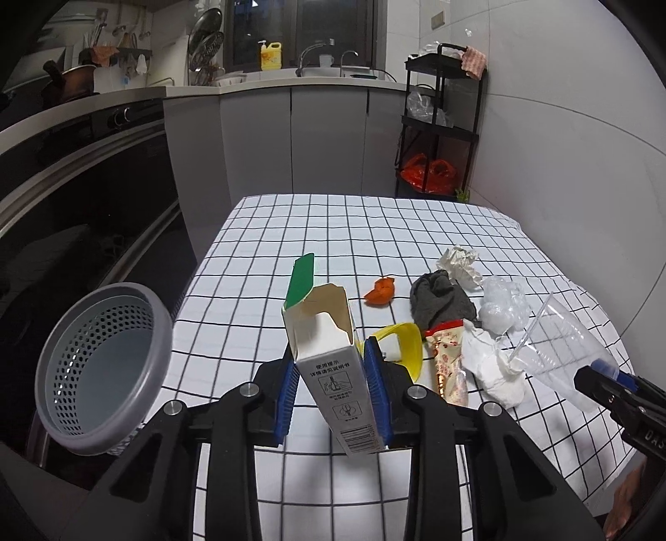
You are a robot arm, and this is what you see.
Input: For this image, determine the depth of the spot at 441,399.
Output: roughly 7.3 centimetres
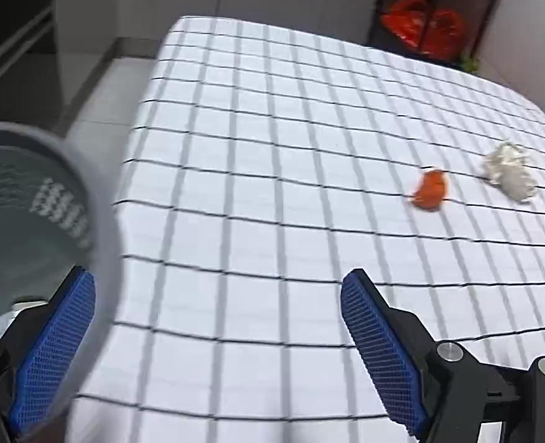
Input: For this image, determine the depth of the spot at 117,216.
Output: roughly 25.0 centimetres
